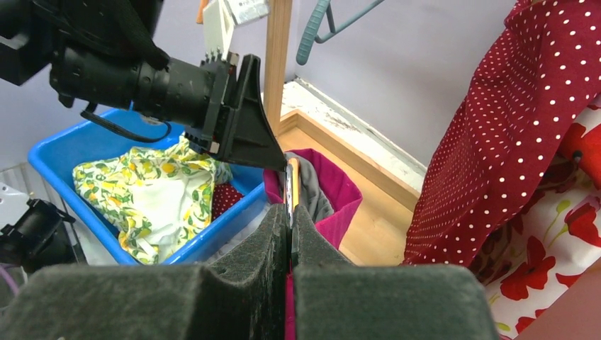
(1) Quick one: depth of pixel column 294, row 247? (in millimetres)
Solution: 91 millimetres from the camera.
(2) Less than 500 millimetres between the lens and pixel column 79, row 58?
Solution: yes
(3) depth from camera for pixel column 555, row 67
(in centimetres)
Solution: Depth: 22.2 centimetres.
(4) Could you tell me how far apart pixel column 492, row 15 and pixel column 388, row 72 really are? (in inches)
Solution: About 10.2 inches apart.
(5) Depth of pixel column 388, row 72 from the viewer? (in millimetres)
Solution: Somewhere near 765 millimetres.
